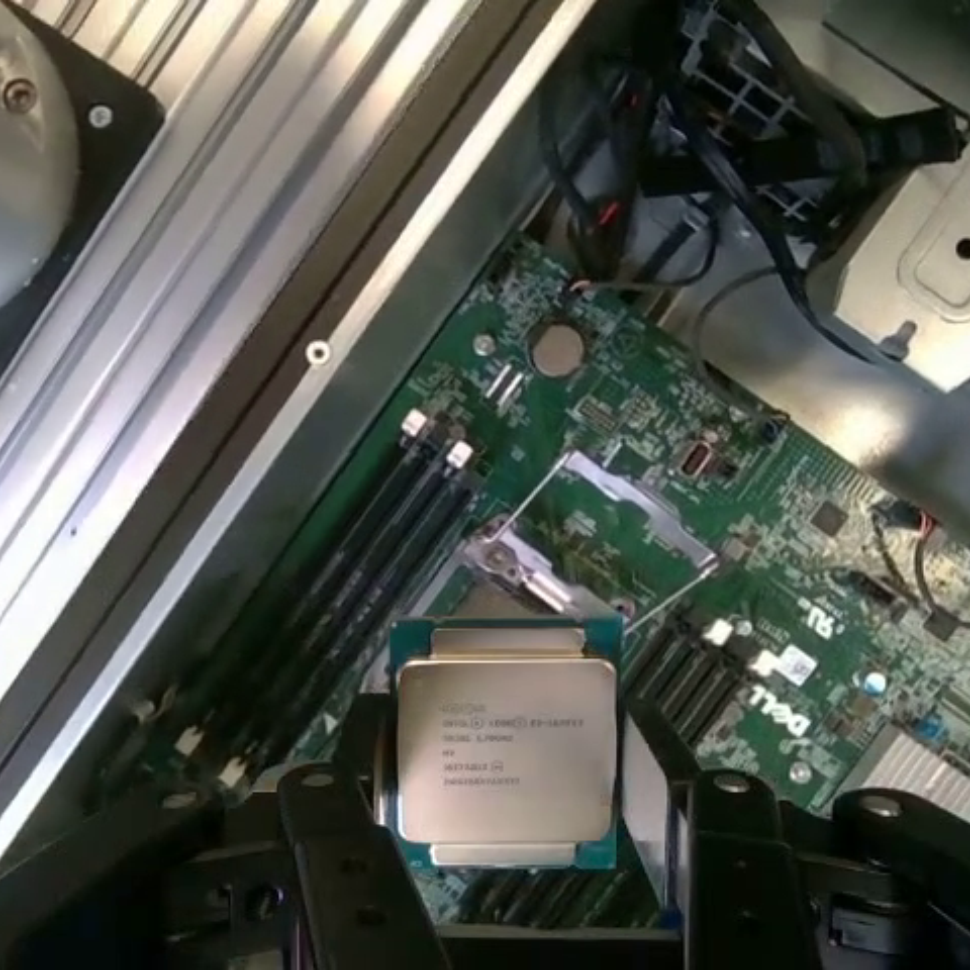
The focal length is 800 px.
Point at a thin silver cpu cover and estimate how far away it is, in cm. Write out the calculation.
Position in the image: (508, 738)
Endpoints: (399, 737), (615, 737)
Apparent size = 615 − 399 = 216 px
Physical size ≈ 3.7 cm
Distance = focal length × physical size ÷ apparent size = 800 × 3.7 ÷ 216 = 13.7 cm
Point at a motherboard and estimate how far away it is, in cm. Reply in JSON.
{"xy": [556, 463], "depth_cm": 30.4}
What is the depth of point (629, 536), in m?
0.305
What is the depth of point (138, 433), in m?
0.339
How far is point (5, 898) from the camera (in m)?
0.080
